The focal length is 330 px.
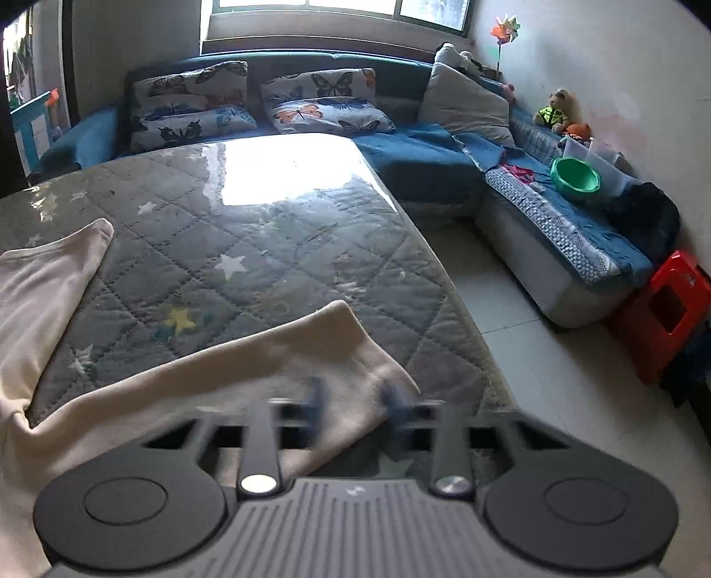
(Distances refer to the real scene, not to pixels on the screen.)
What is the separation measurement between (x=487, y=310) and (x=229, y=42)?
201.4cm

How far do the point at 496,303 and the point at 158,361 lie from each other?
49.97 inches

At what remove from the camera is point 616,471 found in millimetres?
48

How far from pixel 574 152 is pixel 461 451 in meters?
1.838

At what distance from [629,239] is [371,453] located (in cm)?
162.1

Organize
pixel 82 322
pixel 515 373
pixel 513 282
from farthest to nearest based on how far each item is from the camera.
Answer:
pixel 513 282, pixel 515 373, pixel 82 322

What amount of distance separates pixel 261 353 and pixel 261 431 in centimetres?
8.7

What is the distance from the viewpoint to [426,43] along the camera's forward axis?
1.952 meters

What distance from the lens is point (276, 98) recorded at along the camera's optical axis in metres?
1.357

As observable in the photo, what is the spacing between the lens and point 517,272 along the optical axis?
130.6cm

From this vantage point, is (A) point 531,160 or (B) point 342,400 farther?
(A) point 531,160

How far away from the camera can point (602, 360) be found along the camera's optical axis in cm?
110.6

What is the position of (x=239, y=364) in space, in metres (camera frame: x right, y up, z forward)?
(-0.057, -0.028, 0.153)

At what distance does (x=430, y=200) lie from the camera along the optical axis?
1387mm

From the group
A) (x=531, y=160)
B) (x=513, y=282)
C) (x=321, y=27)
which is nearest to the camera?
(x=513, y=282)

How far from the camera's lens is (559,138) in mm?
1457

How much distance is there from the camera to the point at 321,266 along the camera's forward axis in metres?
0.243

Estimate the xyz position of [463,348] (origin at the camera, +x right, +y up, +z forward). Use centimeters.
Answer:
(7.0, -2.6, 20.6)

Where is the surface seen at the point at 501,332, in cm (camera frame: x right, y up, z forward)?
(54.3, -9.2, 114.3)

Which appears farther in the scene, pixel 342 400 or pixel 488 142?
pixel 488 142

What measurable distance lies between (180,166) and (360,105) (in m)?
1.417

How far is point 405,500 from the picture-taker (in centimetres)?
5.2

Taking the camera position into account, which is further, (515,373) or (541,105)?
(541,105)
